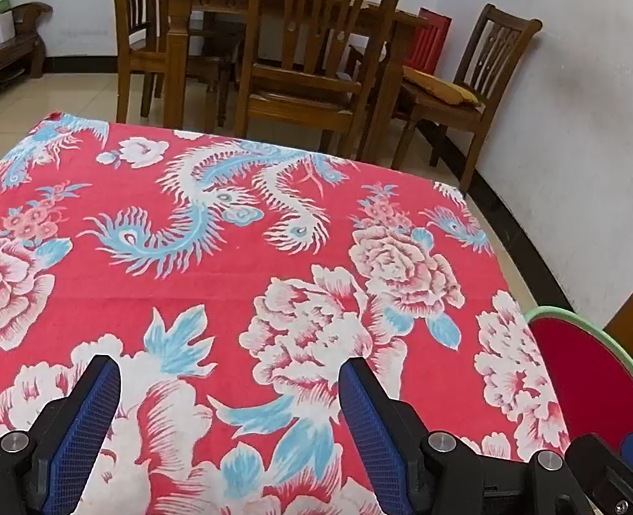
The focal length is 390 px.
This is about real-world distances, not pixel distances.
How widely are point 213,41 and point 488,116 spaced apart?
133.8 centimetres

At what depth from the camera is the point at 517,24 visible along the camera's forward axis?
4.327ft

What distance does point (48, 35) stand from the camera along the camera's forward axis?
1852mm

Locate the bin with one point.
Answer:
[584, 378]

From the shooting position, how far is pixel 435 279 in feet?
1.186

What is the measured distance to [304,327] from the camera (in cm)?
27.7

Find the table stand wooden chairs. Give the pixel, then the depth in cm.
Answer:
(319, 33), 92.2 cm

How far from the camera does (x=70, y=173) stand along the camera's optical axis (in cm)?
34.0

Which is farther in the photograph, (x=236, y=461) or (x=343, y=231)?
(x=343, y=231)

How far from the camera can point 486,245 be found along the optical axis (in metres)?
0.443

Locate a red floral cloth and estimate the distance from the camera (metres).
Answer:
(191, 262), 0.294 metres

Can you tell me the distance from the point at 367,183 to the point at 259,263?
8.40 inches

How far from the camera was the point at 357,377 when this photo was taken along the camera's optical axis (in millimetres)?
110

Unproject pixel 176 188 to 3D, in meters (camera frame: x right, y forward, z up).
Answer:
(-0.135, 0.364, 0.068)

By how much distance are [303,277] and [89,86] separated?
2354 millimetres

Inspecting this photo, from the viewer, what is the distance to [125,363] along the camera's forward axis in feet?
0.705

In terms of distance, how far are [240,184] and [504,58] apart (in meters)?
1.548

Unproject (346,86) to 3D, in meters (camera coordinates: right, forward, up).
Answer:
(0.101, 1.036, 0.473)

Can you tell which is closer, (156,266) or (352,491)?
(352,491)

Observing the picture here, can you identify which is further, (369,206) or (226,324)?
(369,206)
